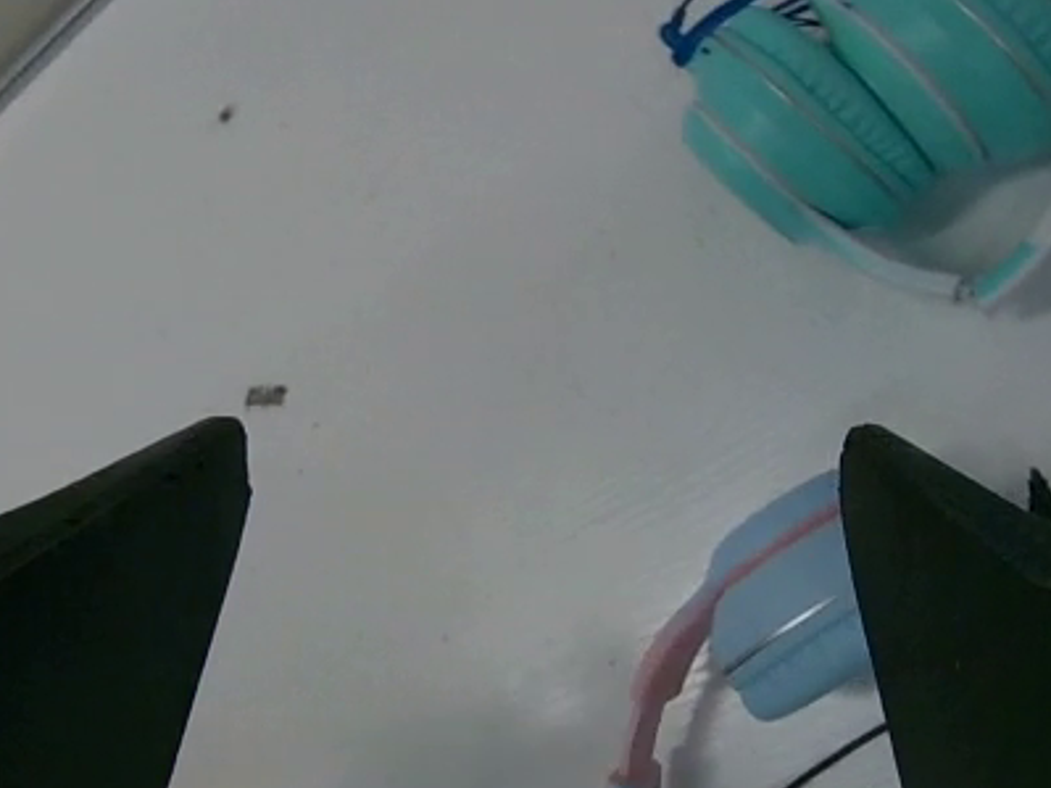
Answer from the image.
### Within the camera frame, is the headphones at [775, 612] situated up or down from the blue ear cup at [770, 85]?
Down.

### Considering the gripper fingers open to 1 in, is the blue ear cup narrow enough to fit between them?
No.

